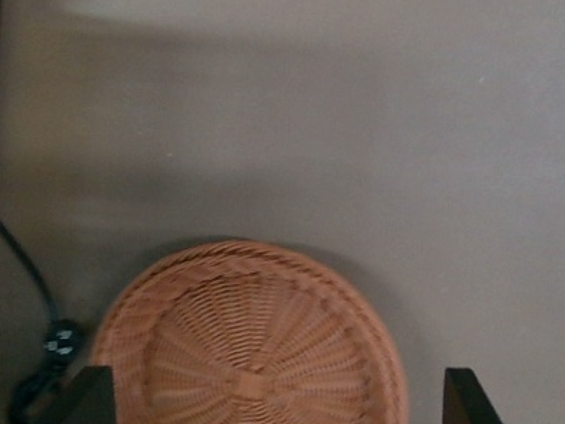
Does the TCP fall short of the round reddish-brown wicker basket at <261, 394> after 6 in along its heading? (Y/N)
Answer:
Y
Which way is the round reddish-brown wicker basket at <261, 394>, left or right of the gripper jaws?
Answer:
left
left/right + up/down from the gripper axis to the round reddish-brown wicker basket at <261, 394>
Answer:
left 1.9 in and down 8.0 in
